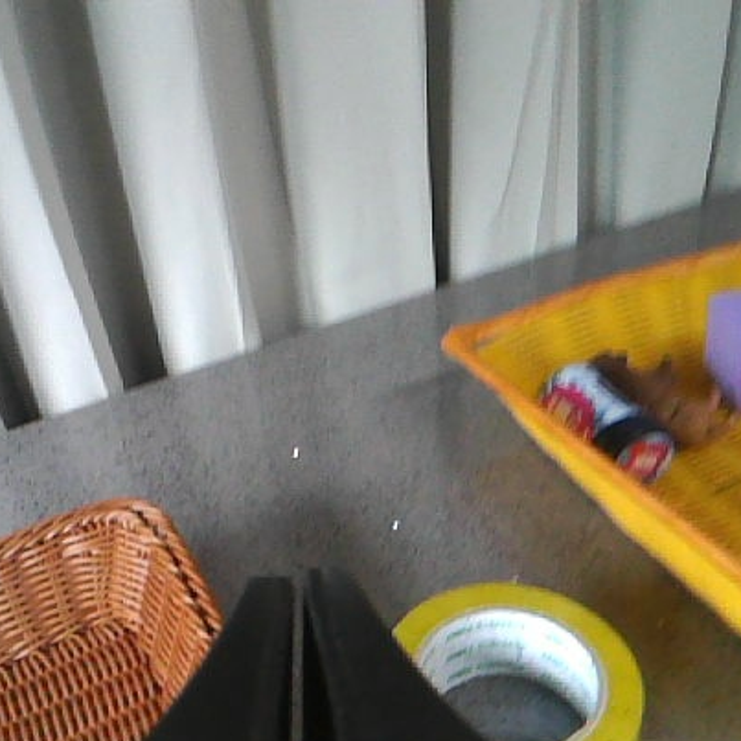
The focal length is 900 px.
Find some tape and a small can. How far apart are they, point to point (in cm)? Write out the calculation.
Tape: at (484, 629), depth ≈ 43.1 cm
Small can: at (581, 399), depth ≈ 55.7 cm
Offset in the image plane ≈ 13.8 cm
Depth offset = 55.7 - 43.1 = 12.6 cm
Total distance = √(offset in the image plane² + depth offset²) = √(13.8² + 12.6²) = 18.7 cm
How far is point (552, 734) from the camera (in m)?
0.416
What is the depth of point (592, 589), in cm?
48.2
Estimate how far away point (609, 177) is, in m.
0.805
